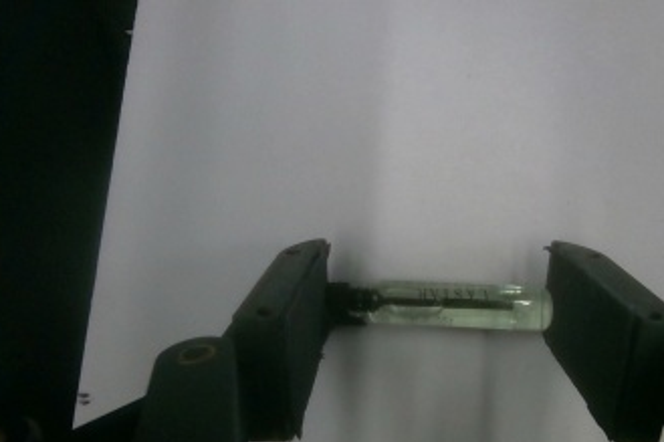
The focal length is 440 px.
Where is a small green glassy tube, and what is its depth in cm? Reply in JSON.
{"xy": [485, 307], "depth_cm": 8.7}
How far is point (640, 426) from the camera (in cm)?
6.8
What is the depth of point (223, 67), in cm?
11.6
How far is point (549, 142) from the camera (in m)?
0.112
